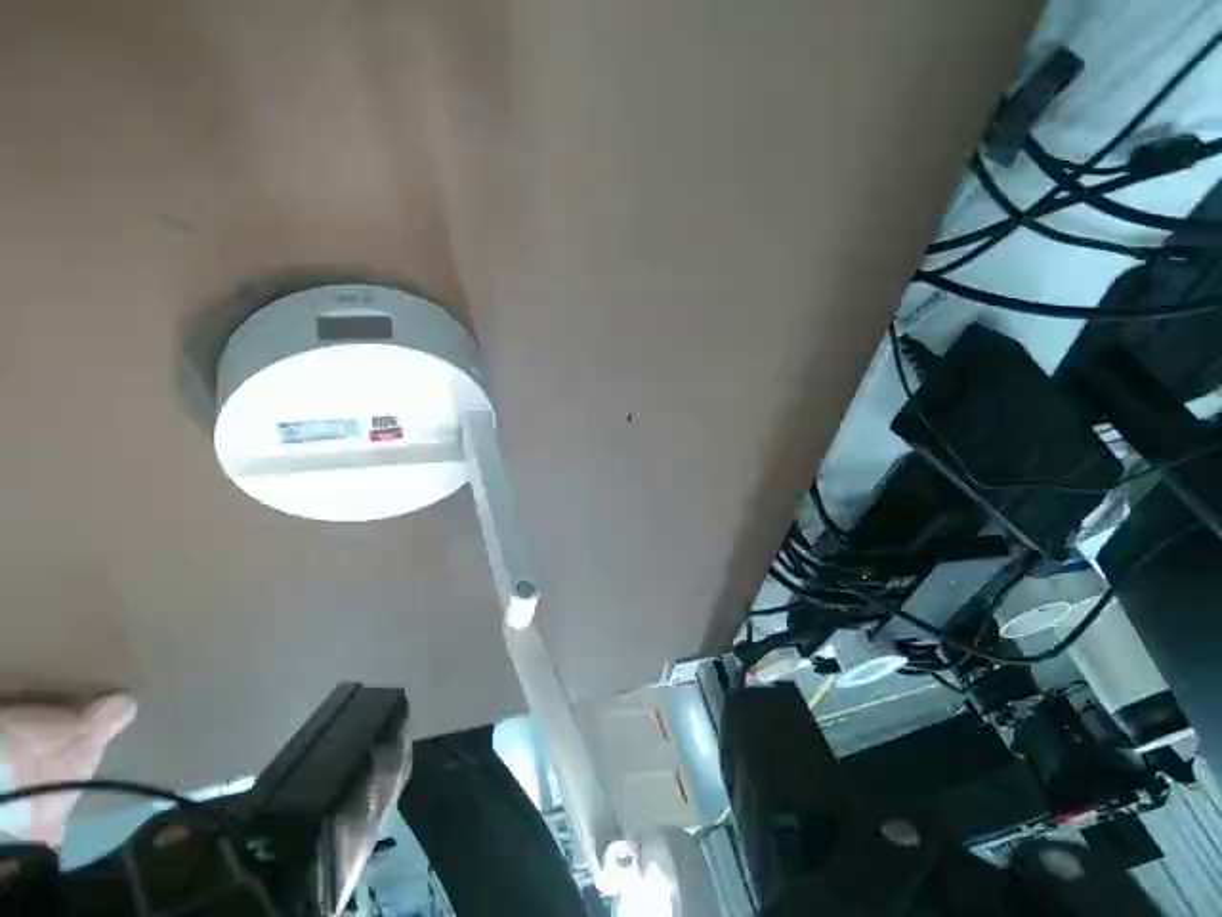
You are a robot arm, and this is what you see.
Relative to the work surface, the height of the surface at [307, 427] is 33mm.
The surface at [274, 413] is 34mm above the work surface.
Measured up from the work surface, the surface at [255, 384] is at 35mm.
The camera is 258mm above the work surface.
